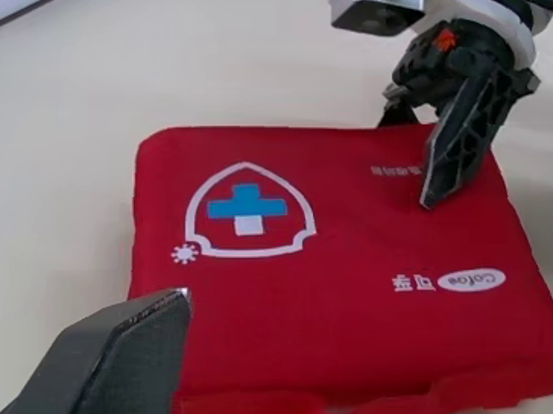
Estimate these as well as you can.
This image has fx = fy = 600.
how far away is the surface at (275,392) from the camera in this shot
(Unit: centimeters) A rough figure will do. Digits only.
21

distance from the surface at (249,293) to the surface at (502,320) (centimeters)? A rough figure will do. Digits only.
10

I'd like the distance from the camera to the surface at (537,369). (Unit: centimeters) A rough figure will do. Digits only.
21

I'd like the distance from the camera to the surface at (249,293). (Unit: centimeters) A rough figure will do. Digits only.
23

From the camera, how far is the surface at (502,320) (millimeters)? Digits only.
215

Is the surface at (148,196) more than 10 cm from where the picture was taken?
yes

